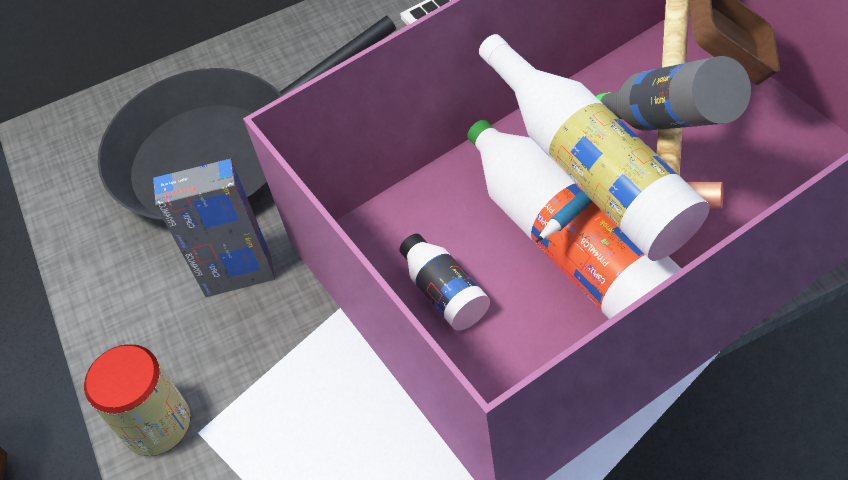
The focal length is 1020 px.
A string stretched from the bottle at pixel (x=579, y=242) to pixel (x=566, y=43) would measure 30.4 centimeters.
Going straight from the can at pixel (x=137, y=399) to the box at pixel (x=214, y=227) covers 19.7 centimeters.
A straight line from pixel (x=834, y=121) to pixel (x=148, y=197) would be 82.2 centimeters long.
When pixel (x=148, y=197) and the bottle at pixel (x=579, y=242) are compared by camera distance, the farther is pixel (x=148, y=197).
